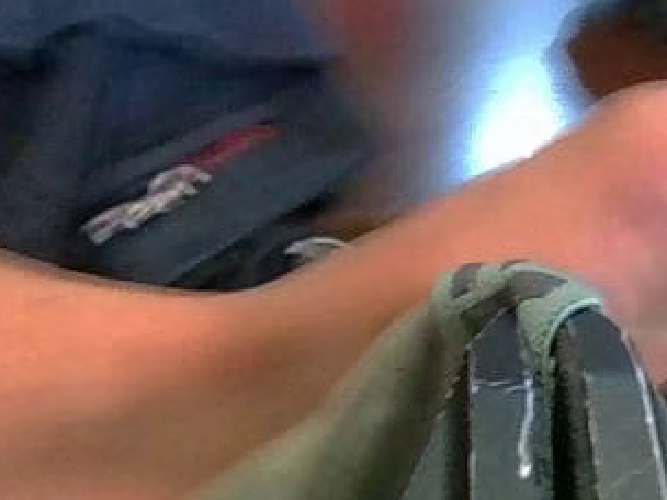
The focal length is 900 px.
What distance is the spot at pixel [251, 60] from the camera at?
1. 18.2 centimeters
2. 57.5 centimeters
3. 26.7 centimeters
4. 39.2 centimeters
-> 4.
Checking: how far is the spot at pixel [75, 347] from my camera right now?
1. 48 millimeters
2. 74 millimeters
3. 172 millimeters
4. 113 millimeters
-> 3.
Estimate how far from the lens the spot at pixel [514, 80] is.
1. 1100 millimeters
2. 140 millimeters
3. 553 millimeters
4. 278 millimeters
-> 3.
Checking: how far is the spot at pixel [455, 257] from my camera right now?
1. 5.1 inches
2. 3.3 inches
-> 1.
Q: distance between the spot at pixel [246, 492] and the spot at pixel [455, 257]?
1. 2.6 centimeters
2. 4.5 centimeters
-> 2.
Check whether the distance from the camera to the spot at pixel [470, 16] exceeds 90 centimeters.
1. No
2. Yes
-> 1.
